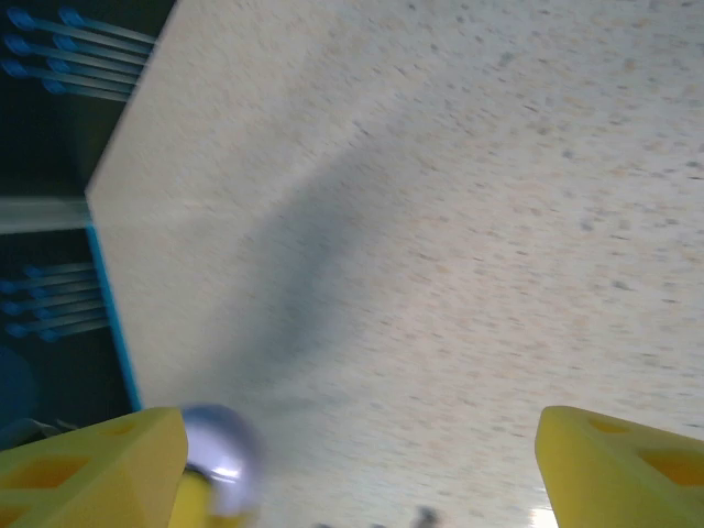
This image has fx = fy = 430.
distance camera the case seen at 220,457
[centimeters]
17.0 centimeters

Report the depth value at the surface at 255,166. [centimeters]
39.1 centimeters

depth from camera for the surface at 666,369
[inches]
7.6 inches

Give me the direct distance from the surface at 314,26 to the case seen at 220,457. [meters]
0.297 meters

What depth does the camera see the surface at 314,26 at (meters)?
0.319 meters

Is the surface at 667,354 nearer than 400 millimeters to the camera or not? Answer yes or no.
Yes

